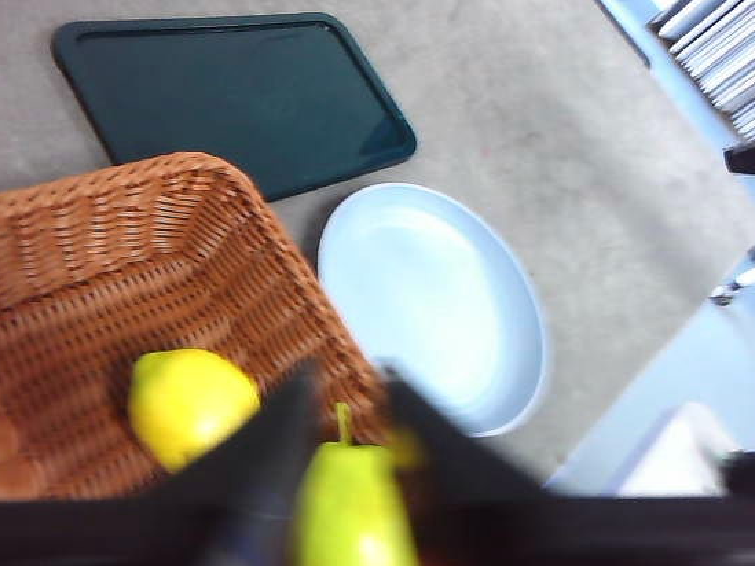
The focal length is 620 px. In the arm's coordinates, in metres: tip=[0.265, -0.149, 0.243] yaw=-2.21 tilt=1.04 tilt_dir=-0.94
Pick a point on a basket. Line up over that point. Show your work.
Basket: pixel (35, 267)
Going straight down, the gripper lands at: (130, 557)
Offset right in the picture ≈ -0.079 m
Offset up in the picture ≈ 0.125 m
Picture right, in the arm's axes = (cos(yaw), sin(yaw)) = (cos(-2.21), sin(-2.21)) = (-0.597, -0.803)
Picture up, in the arm's axes = (-sin(yaw), cos(yaw)) = (0.803, -0.597)
Move = offset right × picture right + offset up × picture up = -0.079 × (-0.597, -0.803) + 0.125 × (0.803, -0.597) = (0.148, -0.011) m
Goal = tip + move = (0.265, -0.149) + (0.148, -0.011) = (0.413, -0.160) m
Distance to move = √(0.148² + (-0.011)²) = 0.148 m
Lined up before the move (within 0.02 m)? 0.148 ≥ 0.02, so no
